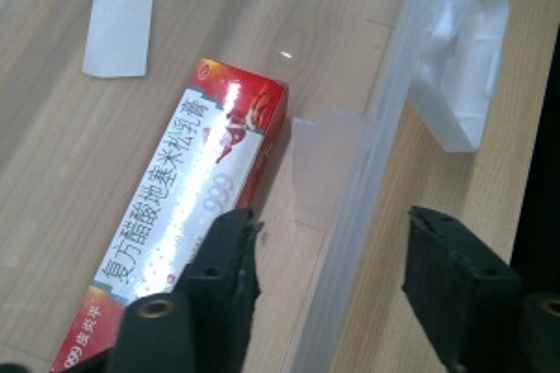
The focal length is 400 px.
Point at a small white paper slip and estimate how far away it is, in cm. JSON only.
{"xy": [117, 32], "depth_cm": 21.5}
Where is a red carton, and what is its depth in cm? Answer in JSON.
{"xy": [201, 179], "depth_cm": 16.6}
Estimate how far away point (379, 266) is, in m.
0.183
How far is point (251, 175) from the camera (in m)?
0.172
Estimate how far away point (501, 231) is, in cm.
18.7
